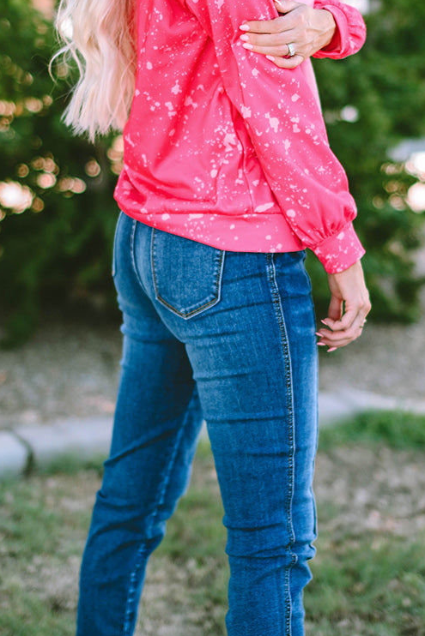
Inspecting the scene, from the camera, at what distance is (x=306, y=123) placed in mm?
1537

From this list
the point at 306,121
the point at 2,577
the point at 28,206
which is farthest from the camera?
the point at 28,206

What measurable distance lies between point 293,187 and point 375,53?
2.94 meters

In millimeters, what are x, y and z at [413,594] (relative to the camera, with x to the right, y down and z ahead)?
(495, 682, 2698)

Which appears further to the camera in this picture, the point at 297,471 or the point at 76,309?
the point at 76,309

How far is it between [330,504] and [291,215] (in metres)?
1.87

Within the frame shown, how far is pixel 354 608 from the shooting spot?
2.66 metres

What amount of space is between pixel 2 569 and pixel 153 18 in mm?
1690

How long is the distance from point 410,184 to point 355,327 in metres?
2.86

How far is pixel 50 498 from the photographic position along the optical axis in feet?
10.7

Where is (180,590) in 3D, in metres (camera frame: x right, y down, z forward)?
(-0.08, 0.69, 2.79)

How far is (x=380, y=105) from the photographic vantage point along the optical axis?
13.5 feet

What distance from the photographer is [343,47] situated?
1722 millimetres

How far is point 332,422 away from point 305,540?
2.17m

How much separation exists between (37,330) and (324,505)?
1.79 meters

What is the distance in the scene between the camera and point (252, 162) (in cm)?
156

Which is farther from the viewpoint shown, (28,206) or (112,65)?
(28,206)

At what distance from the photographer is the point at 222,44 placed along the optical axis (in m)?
1.50

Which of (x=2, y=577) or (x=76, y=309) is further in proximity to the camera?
(x=76, y=309)

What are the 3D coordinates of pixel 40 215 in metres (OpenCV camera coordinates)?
(-0.66, -0.40, 4.21)

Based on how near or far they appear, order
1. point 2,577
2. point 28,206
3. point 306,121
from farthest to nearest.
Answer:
point 28,206 > point 2,577 > point 306,121

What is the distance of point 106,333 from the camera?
456 centimetres

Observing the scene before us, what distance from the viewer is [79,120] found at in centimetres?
189
